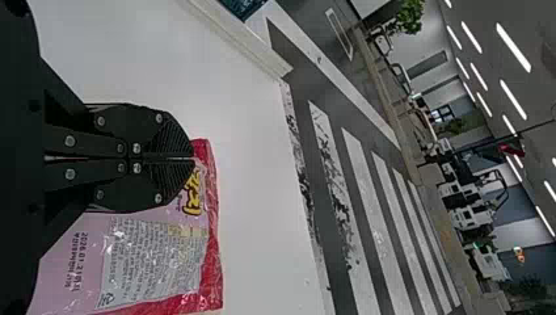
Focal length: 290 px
what depth is the bag near (211, 256) at
Tell me briefly.
0.28 m, roughly.
Assess if the spot at (449, 66) is at a larger distance from the camera than the spot at (249, 55). Reply YES or NO.
YES
the depth at the spot at (408, 229)? Tell me briefly.
Depth: 4.06 m.
Taking the spot at (388, 110) as the closer one, how much farther is the spot at (514, 278)? Tell me briefly.
3.64 m more distance.
hey which is further back, the spot at (293, 282) or the spot at (329, 193)
Tell me briefly.
It would be the spot at (329, 193).
How far does the bag near (211, 256) sit from the spot at (449, 66)? Tell me briefly.
Looks like 11.50 m.
